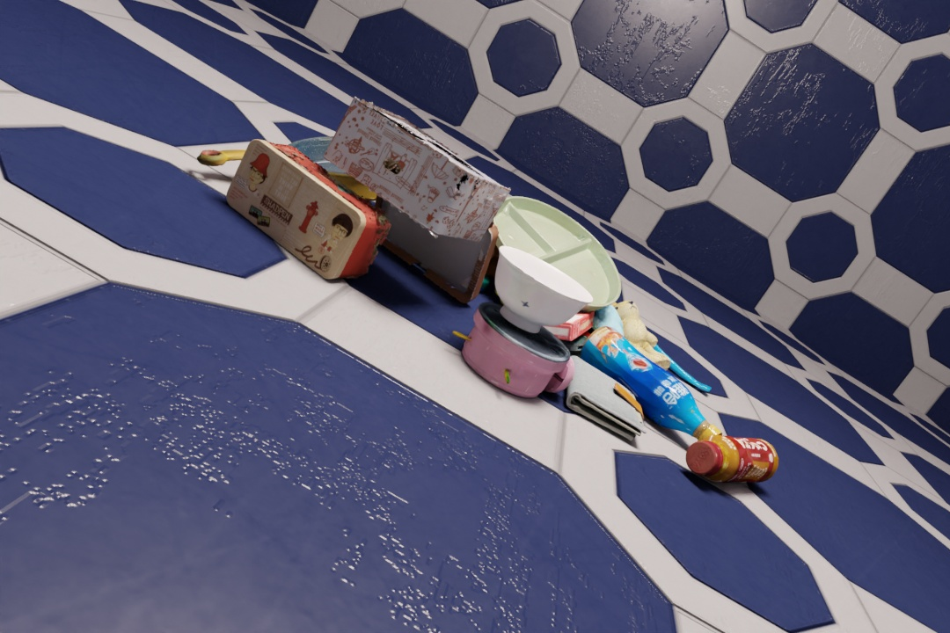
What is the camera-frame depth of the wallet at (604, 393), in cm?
98.7
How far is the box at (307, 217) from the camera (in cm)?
89.5
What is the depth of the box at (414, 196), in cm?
97.2
